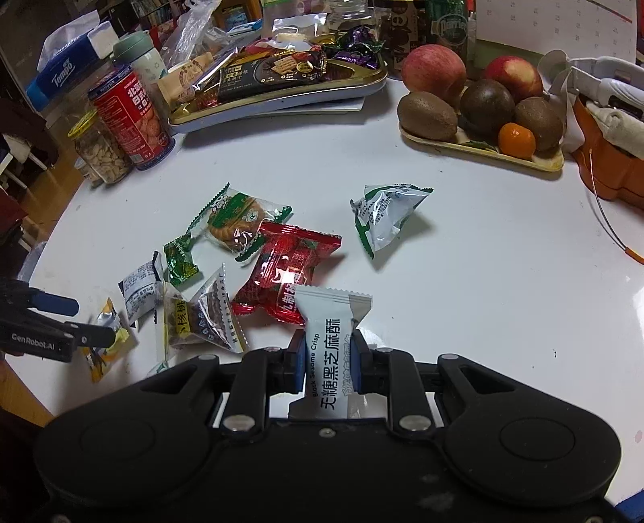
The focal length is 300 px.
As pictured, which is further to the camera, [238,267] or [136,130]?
[136,130]

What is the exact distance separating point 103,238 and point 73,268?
66mm

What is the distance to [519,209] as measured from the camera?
23.0 centimetres

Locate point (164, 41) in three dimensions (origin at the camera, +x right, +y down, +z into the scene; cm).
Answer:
(-135.1, -182.0, 167.9)

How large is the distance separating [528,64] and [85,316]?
58.7 cm

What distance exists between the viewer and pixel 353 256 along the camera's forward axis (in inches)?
9.28

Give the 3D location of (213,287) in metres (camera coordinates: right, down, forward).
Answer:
(-0.082, 0.017, 0.203)

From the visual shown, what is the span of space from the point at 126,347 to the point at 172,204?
0.568 ft

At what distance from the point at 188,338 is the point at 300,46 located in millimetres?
363

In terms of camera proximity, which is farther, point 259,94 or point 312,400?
point 259,94

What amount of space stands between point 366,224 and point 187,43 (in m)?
0.54

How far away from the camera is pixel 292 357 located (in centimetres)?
9.9

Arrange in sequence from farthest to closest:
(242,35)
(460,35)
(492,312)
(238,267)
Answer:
(242,35), (460,35), (238,267), (492,312)

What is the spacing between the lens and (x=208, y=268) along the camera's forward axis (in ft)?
0.84

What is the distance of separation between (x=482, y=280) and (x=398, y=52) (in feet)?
1.10

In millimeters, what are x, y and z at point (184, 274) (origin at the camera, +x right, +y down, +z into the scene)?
(-129, 10, 244)

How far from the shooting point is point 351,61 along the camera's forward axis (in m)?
0.30

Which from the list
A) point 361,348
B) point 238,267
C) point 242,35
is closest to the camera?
point 361,348

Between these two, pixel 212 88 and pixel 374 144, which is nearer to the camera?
pixel 374 144

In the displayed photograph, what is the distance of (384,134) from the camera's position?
1.015 ft

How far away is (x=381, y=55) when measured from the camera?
32.0 centimetres

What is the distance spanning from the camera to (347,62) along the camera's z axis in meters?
0.30

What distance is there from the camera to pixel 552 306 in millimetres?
181
